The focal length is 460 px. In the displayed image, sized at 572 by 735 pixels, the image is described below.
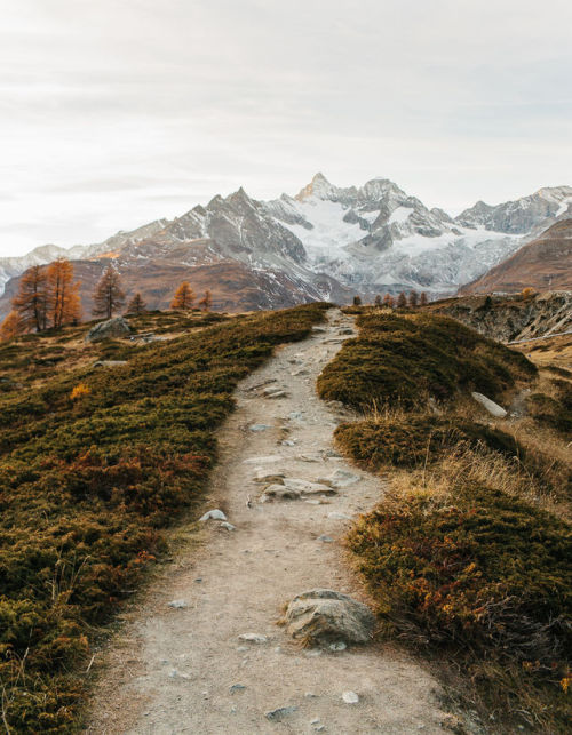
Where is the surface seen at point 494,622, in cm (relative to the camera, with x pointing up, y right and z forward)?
(-297, 243, 532)

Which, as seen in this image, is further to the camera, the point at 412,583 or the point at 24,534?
the point at 24,534

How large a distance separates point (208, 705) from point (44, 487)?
254 inches

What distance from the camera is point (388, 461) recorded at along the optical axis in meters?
11.6

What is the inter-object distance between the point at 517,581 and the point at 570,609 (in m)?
0.62

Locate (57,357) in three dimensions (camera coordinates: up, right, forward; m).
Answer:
(0.91, -20.16, 40.41)

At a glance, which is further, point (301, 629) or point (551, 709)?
point (301, 629)

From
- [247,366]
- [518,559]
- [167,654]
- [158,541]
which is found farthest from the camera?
[247,366]

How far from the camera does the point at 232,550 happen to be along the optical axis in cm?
786

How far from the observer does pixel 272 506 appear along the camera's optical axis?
9633mm

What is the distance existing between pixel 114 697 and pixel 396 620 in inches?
128

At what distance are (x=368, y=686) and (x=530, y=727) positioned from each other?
61.8 inches

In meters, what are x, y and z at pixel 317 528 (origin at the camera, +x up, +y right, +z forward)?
(-3.04, 0.59, 8.63)

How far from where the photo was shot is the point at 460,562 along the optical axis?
21.1ft

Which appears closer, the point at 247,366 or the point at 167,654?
the point at 167,654

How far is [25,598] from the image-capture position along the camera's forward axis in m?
5.67

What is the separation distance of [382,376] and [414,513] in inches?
412

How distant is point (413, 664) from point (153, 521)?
5.20m

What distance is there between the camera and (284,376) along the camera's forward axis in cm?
2052

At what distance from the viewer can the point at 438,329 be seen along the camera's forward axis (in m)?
27.5

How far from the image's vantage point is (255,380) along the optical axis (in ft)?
66.1

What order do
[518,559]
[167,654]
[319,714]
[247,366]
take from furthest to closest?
[247,366], [518,559], [167,654], [319,714]

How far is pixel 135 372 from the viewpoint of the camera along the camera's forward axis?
21.4 meters
